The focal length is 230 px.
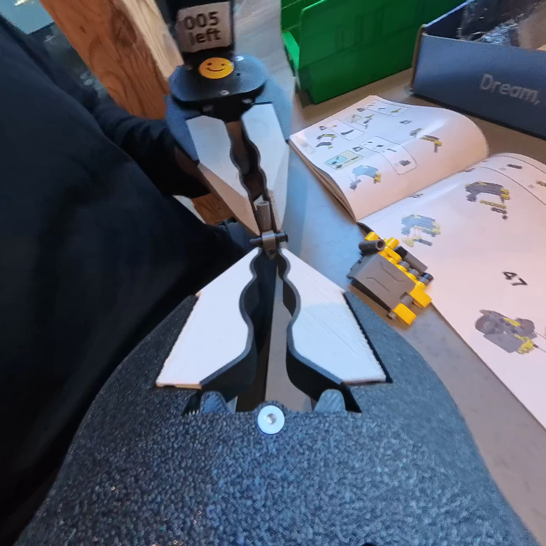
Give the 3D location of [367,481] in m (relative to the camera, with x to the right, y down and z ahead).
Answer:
(0.018, 0.039, 0.043)

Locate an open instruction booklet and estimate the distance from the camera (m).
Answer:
(413, 165), 0.204 m

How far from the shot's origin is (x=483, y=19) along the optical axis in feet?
0.67

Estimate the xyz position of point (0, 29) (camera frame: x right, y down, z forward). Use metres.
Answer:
(-0.231, -0.207, 0.194)

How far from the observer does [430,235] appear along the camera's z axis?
0.17m

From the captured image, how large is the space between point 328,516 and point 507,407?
144 mm

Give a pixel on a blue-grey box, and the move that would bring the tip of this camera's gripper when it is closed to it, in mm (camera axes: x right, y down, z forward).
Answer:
(472, 76), offset (190, -172, 65)

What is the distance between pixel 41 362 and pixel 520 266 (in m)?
0.31

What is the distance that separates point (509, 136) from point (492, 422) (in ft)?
0.80

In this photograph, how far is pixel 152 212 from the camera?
236 mm

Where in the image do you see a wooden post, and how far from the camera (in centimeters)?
(112, 53), 56.7 centimeters

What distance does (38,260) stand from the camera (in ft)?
0.48

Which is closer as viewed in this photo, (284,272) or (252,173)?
(284,272)

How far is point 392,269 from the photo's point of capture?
156 millimetres

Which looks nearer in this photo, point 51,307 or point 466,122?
point 51,307

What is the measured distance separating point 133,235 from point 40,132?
9.3 centimetres

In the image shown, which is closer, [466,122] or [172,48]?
[466,122]

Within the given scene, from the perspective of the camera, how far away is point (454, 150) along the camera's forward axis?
201 millimetres

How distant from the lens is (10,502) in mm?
138

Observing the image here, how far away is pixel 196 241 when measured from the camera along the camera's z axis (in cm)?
26.2
